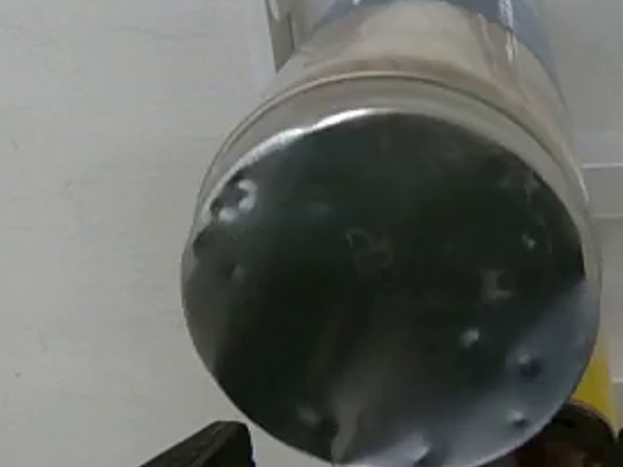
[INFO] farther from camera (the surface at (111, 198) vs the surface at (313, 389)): The surface at (111, 198)
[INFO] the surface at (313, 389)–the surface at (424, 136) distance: 41 mm
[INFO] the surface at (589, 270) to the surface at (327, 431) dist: 49 mm
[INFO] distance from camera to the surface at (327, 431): 136 mm
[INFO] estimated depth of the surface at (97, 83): 291 mm
